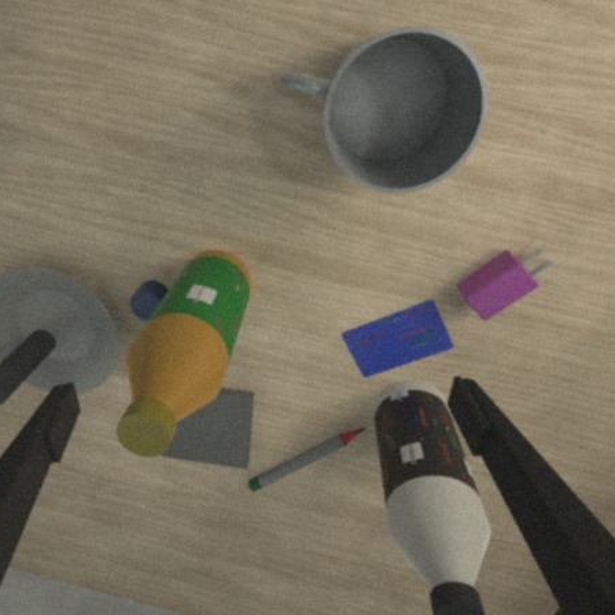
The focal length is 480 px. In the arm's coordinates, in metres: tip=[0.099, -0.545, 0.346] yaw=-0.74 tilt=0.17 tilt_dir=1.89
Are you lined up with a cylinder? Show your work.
Cylinder: at (147, 299)
Spot straight below the gripper: (304, 171)
Offset right in the picture ≈ -0.133 m
Offset up in the picture ≈ -0.111 m
Picture right, in the arm's axes = (cos(yaw), sin(yaw)) = (cos(-0.74), sin(-0.74)) = (0.738, -0.674)
Picture up, in the arm's axes = (-sin(yaw), cos(yaw)) = (0.674, 0.738)
Move = offset right * picture right + offset up * picture up = -0.133 * (0.738, -0.674) + (-0.111) * (0.674, 0.738) = (-0.173, 0.008) m
Goal = tip + move = (0.099, -0.545) + (-0.173, 0.008) = (-0.074, -0.537) m
Distance to move = sqrt((-0.173)^2 + 0.008^2) = 0.173 m
Lined up (within 0.02 m)? 0.173 >= 0.02, so no
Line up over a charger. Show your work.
Charger: at (500, 283)
Spot straight below the gripper: (304, 171)
Offset right in the picture ≈ 0.153 m
Offset up in the picture ≈ -0.076 m
Picture right, in the arm's axes = (cos(yaw), sin(yaw)) = (cos(-0.74), sin(-0.74)) = (0.738, -0.674)
Picture up, in the arm's axes = (-sin(yaw), cos(yaw)) = (0.674, 0.738)
Move = offset right * picture right + offset up * picture up = 0.153 * (0.738, -0.674) + (-0.076) * (0.674, 0.738) = (0.062, -0.159) m
Goal = tip + move = (0.099, -0.545) + (0.062, -0.159) = (0.161, -0.704) m
Distance to move = sqrt(0.062^2 + (-0.159)^2) = 0.171 m
Lined up to begin with (within 0.02 m)? 0.171 >= 0.02, so no
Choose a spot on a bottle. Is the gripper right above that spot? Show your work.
Bottle: at (184, 350)
Spot straight below the gripper: (304, 171)
Offset right in the picture ≈ -0.064 m
Offset up in the picture ≈ -0.077 m
Picture right, in the arm's axes = (cos(yaw), sin(yaw)) = (cos(-0.74), sin(-0.74)) = (0.738, -0.674)
Picture up, in the arm's axes = (-sin(yaw), cos(yaw)) = (0.674, 0.738)
Move = offset right * picture right + offset up * picture up = -0.064 * (0.738, -0.674) + (-0.077) * (0.674, 0.738) = (-0.099, -0.014) m
Goal = tip + move = (0.099, -0.545) + (-0.099, -0.014) = (0.000, -0.559) m
Distance to move = sqrt((-0.099)^2 + (-0.014)^2) = 0.100 m
Lined up (within 0.02 m)? 0.100 >= 0.02, so no
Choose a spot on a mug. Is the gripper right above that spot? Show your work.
Mug: at (400, 107)
Spot straight below the gripper: (304, 171)
Offset right in the picture ≈ 0.067 m
Offset up in the picture ≈ 0.048 m
Picture right, in the arm's axes = (cos(yaw), sin(yaw)) = (cos(-0.74), sin(-0.74)) = (0.738, -0.674)
Picture up, in the arm's axes = (-sin(yaw), cos(yaw)) = (0.674, 0.738)
Move = offset right * picture right + offset up * picture up = 0.067 * (0.738, -0.674) + 0.048 * (0.674, 0.738) = (0.082, -0.010) m
Goal = tip + move = (0.099, -0.545) + (0.082, -0.010) = (0.181, -0.555) m
Distance to move = sqrt(0.082^2 + (-0.010)^2) = 0.083 m
Lined up (within 0.02 m)? 0.083 >= 0.02, so no
